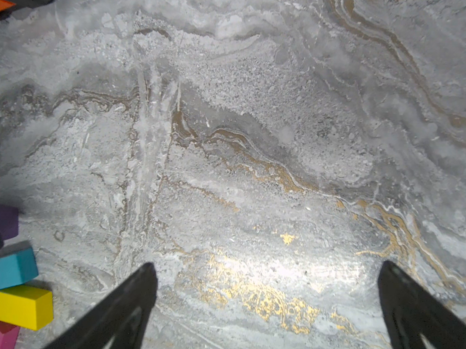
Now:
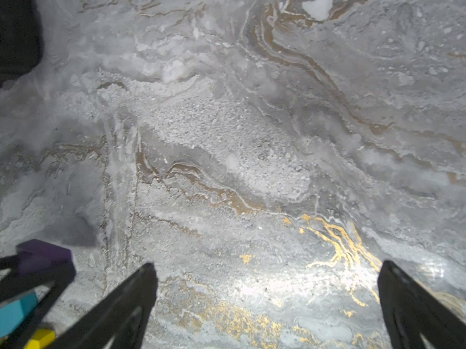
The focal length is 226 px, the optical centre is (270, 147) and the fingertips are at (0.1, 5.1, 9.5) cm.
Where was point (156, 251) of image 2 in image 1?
[184, 220]
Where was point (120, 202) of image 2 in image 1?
[147, 163]
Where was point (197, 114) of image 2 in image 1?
[252, 78]
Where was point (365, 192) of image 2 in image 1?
[433, 185]
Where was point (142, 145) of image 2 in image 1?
[182, 104]
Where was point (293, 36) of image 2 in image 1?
[377, 7]
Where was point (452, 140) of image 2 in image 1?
out of view
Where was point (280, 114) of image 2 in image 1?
[349, 91]
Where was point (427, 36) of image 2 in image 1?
out of view
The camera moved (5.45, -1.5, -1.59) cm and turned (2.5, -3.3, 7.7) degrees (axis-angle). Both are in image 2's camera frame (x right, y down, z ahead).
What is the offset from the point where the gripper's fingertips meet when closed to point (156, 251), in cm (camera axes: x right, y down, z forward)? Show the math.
In image 1: (184, 220)
Lens distortion: small
Corrected for the turn = (184, 220) rotated by (-2.5, 3.3, -7.7) degrees = (208, 240)
Shift in x = 208 - 156 = 52 px
Pixels from centre = 208 - 270 = -62 px
Depth = (focal length * move right - pixels from centre * move ahead) / shift = (226 * 5.45 - (-62) * (-1.59)) / 52 = (1231.7 - 98.58) / 52 = 1133.12 / 52 = 21.8 cm
Right of the camera ≈ -11.0 cm
Down from the camera ≈ 9.4 cm
Offset = (right, down, depth) - fingertips = (-11.0, 9.4, 21.8) - (0.1, 5.1, 9.5) = (-11.1, 4.3, 12.3) cm
Is that point where the fingertips would close? no
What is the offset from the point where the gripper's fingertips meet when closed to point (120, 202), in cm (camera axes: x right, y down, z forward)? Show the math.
In image 1: (147, 163)
Lens distortion: small
Corrected for the turn = (147, 163) rotated by (-2.5, 3.3, -7.7) degrees = (167, 187)
Shift in x = 167 - 120 = 47 px
Pixels from centre = 167 - 270 = -103 px
Depth = (focal length * move right - pixels from centre * move ahead) / shift = (226 * 5.45 - (-103) * (-1.59)) / 47 = (1231.7 - 163.77) / 47 = 1067.93 / 47 = 22.7 cm
Right of the camera ≈ -15.0 cm
Down from the camera ≈ 5.3 cm
Offset = (right, down, depth) - fingertips = (-15.0, 5.3, 22.7) - (0.1, 5.1, 9.5) = (-15.1, 0.2, 13.2) cm
Is that point where the fingertips would close? no
